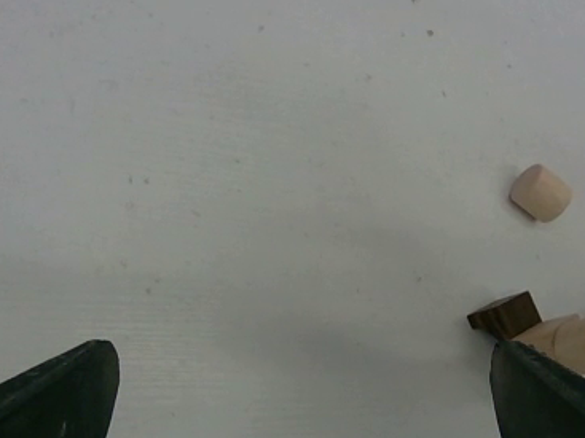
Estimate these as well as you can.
How far into the scene is the spot at [442, 206], counting from the camera?
Options: 18.6 centimetres | 40.0 centimetres | 8.6 centimetres | 4.0 centimetres
40.0 centimetres
camera to the spot at [164, 166] distance pls
Options: 33.9 centimetres | 68.3 centimetres
33.9 centimetres
Find which of the spot at [141, 330] and the spot at [289, 120] lies farther from the camera.
Options: the spot at [141, 330] | the spot at [289, 120]
the spot at [289, 120]
how far apart the spot at [155, 383] and the spot at [442, 206]
Options: 54.4 centimetres | 21.1 centimetres | 33.9 centimetres | 13.2 centimetres
21.1 centimetres
